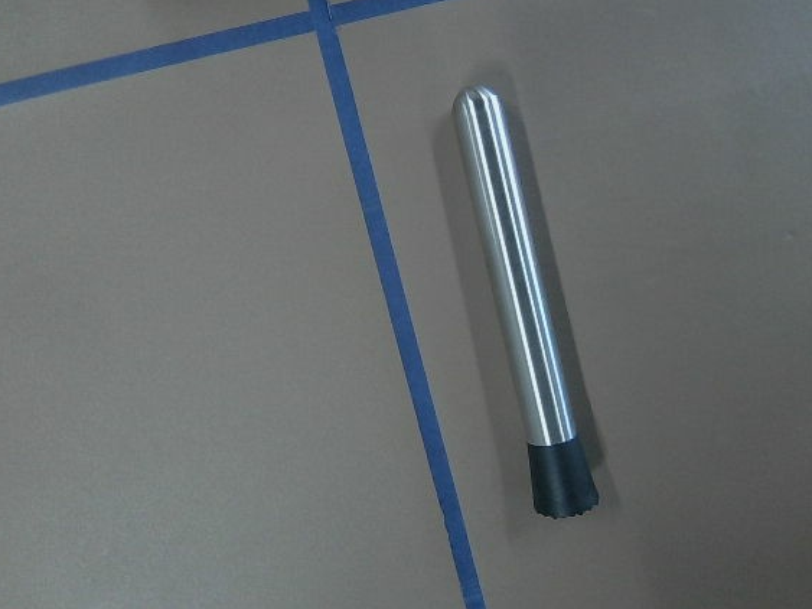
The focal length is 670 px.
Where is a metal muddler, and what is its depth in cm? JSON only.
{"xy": [560, 474], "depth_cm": 32.0}
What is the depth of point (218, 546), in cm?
33.3
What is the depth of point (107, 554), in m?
0.329
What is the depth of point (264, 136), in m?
0.322
